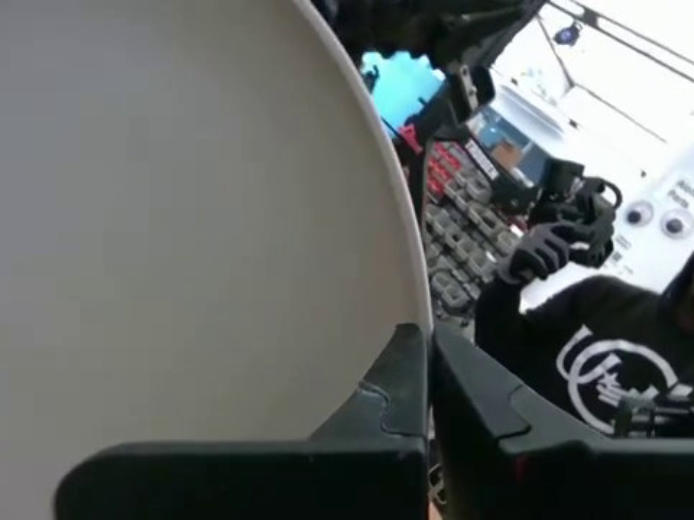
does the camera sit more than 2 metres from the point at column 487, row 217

Yes

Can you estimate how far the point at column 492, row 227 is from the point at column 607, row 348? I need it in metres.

2.728

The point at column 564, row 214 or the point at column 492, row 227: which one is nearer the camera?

point at column 564, row 214

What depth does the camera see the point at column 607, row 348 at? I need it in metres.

0.879

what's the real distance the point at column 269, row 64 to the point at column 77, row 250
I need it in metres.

0.082

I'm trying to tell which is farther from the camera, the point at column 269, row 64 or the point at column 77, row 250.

point at column 77, row 250

